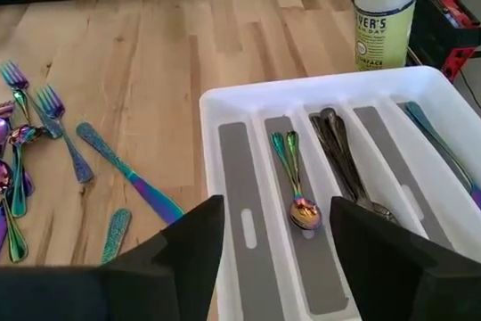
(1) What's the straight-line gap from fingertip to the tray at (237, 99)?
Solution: 266 mm
